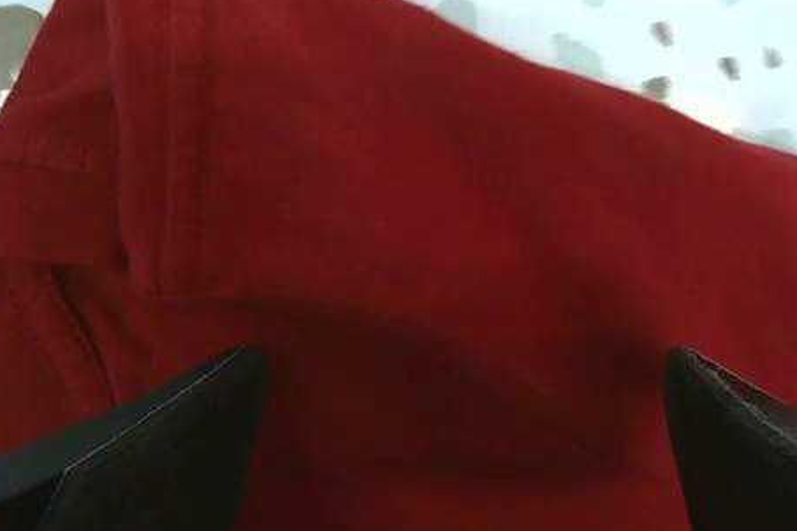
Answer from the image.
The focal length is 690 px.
**Say how far the tool tip is from the sleeve hem at (171, 102).
1. 4.2 centimeters 2. 7.8 centimeters 3. 14.6 centimeters 4. 2.2 centimeters**
2

